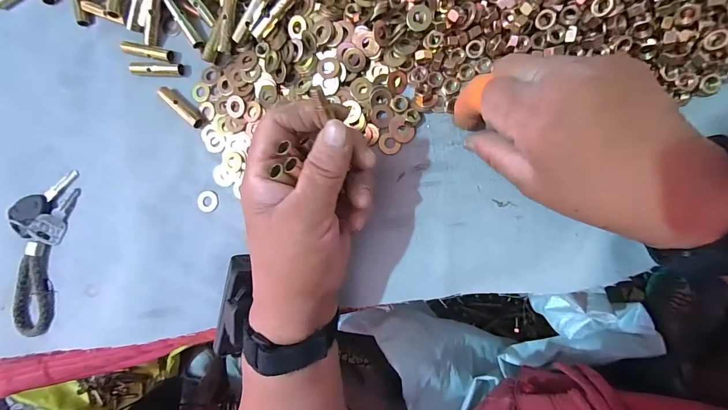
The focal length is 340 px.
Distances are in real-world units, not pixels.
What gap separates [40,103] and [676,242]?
18.73 inches

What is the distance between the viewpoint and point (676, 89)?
8.52 inches

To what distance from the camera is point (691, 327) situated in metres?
0.301

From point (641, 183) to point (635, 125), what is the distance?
2.8cm

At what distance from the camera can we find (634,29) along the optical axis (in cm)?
21.3

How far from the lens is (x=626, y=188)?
16.4cm

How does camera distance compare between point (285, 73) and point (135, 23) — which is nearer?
point (285, 73)

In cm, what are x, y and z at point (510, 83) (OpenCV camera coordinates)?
(7.8, -6.5, 18.4)

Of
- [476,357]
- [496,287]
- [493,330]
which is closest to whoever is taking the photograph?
[496,287]

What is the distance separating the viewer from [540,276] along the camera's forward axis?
0.236 m

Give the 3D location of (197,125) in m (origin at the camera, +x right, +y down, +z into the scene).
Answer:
(-0.133, -0.063, 0.275)

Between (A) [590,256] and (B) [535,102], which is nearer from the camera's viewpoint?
(B) [535,102]

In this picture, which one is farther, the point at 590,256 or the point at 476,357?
the point at 476,357

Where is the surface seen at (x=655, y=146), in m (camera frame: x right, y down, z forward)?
(0.135, -0.027, 0.160)

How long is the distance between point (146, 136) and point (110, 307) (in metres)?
0.143

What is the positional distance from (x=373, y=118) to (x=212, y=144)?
132 millimetres

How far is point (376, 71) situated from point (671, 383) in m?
0.382

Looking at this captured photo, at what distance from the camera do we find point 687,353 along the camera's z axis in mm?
304

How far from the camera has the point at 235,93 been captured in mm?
269

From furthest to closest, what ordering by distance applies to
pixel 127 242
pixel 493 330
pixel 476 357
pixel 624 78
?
pixel 493 330
pixel 476 357
pixel 127 242
pixel 624 78

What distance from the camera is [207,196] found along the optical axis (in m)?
0.277

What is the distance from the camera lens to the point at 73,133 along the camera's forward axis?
30.5 centimetres

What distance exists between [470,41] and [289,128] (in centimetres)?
14.0
